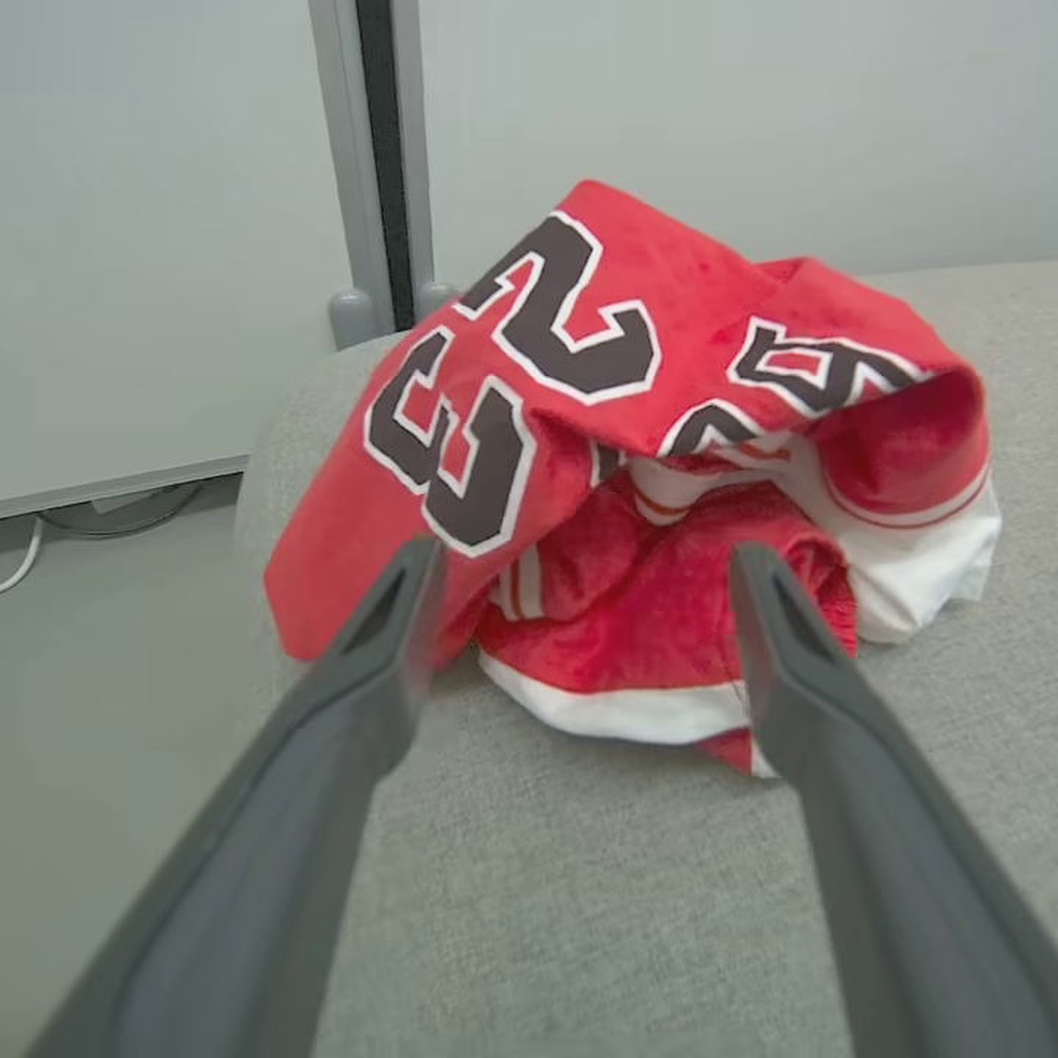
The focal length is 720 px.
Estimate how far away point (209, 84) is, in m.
0.493
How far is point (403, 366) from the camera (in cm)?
20.6
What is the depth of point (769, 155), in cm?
68.6
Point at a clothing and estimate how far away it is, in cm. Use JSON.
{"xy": [661, 401], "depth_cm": 16.2}
